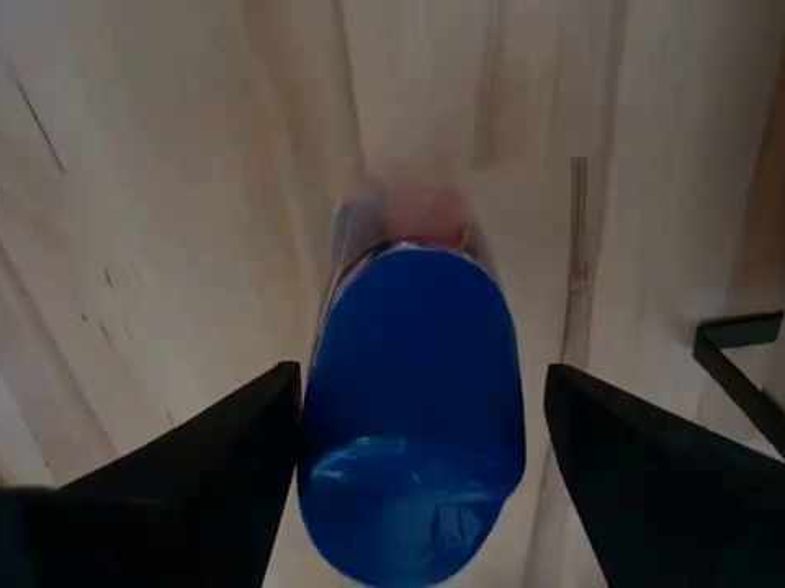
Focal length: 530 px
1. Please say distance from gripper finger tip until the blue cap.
The blue cap is located 2.6 centimeters from the end effector's fingertips.
